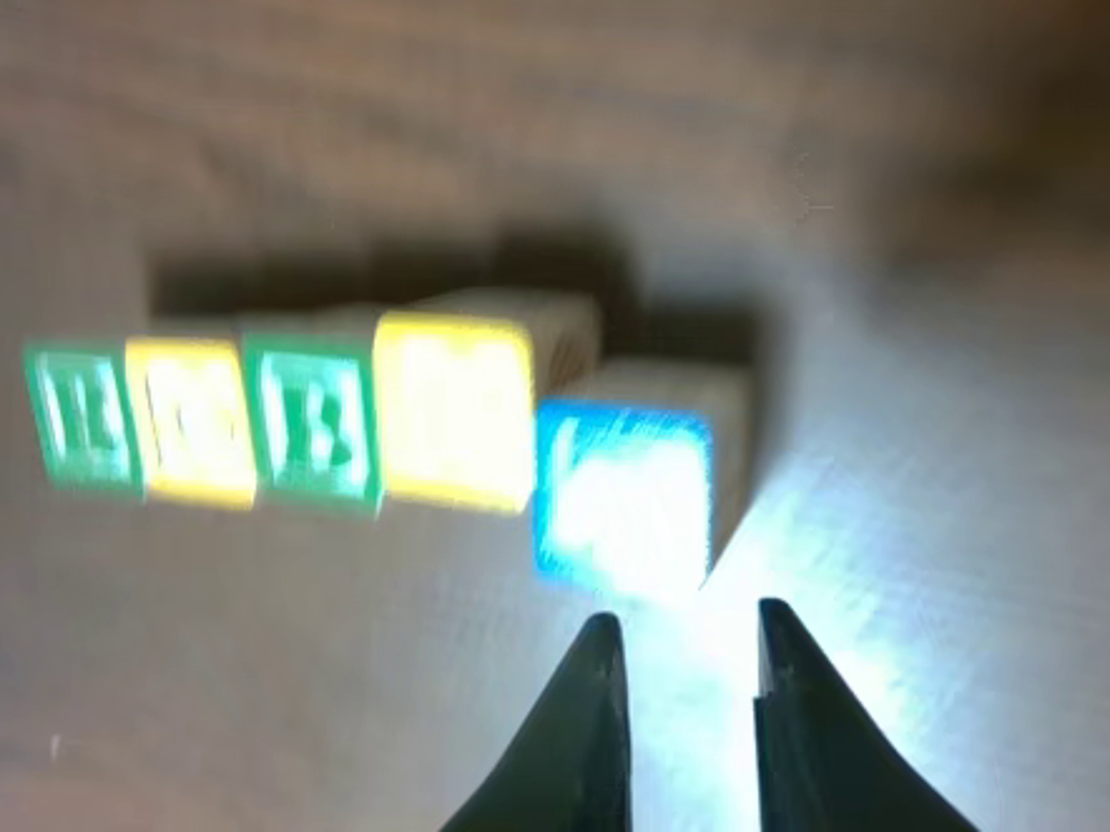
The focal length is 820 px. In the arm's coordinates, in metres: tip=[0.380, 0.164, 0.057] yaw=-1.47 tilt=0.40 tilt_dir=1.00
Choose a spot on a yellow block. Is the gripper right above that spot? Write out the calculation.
Yellow block: at (453, 363)
Going straight down, the gripper lands at: (776, 497)
Error right in the picture ≈ -0.049 m
Error up in the picture ≈ 0.029 m
Picture right, in the arm's axes = (cos(yaw), sin(yaw)) = (cos(-1.47), sin(-1.47)) = (0.101, -0.995)
Picture up, in the arm's axes = (-sin(yaw), cos(yaw)) = (0.995, 0.101)
Move = error right · picture right + error up · picture up = -0.049 · (0.101, -0.995) + 0.029 · (0.995, 0.101) = (0.024, 0.052) m
New position = tip + move = (0.380, 0.164) + (0.024, 0.052) = (0.404, 0.216) m
Distance to move = √(0.024² + 0.052²) = 0.057 m
Lined up (within 0.02 m)? 0.057 ≥ 0.02, so no
